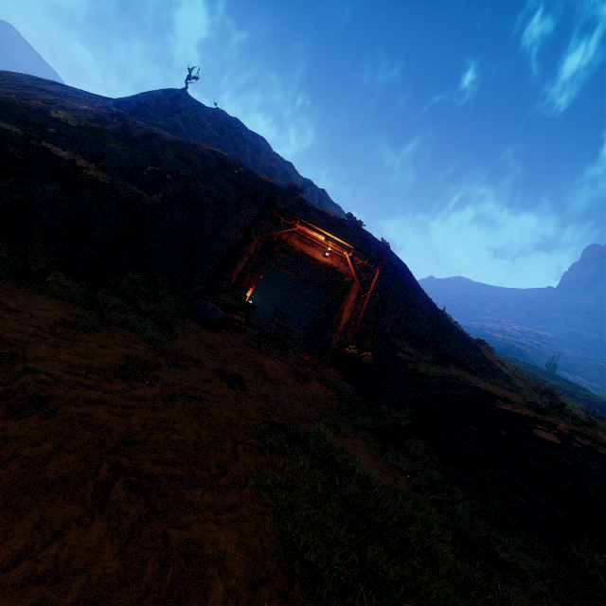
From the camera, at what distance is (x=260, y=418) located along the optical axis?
4340 mm

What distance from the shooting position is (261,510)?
7.84ft

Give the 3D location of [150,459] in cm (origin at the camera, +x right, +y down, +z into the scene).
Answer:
(-117, 119, 231)

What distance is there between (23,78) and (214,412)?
40353mm

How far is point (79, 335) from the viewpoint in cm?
393

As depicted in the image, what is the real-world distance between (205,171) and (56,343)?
13841 millimetres

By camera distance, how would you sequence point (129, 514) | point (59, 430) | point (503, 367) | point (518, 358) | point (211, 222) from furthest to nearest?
1. point (518, 358)
2. point (503, 367)
3. point (211, 222)
4. point (59, 430)
5. point (129, 514)

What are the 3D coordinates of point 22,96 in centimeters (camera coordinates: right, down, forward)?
(-1517, -1118, 1638)

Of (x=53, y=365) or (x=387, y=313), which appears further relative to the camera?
(x=387, y=313)

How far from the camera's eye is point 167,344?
18.5 feet

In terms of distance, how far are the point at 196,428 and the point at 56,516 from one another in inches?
62.4

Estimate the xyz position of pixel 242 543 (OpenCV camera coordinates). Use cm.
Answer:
(-39, 157, 198)

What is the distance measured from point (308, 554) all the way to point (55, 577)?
1.48m

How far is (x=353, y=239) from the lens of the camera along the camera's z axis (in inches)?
632

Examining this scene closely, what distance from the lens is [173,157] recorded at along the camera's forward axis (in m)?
15.3

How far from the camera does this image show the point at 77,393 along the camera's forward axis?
8.80 feet

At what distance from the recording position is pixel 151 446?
8.09 ft

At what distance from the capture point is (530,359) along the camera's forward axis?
71.0m

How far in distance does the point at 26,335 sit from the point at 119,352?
101cm

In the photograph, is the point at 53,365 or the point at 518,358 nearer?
the point at 53,365

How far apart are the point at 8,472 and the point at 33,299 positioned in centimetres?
373

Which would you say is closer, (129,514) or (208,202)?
(129,514)

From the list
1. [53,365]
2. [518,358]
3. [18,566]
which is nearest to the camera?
[18,566]
